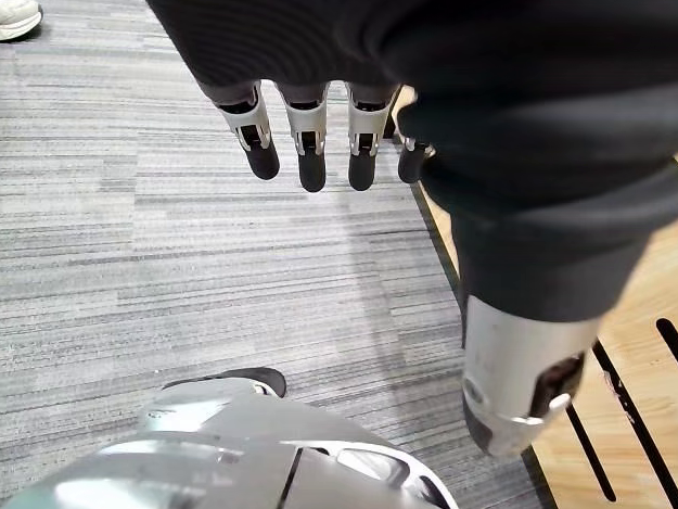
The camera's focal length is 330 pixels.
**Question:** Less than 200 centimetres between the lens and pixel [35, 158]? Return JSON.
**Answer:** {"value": true}

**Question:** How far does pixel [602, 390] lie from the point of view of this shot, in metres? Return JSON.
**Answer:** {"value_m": 0.386}

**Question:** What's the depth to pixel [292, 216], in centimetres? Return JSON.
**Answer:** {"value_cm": 71.3}

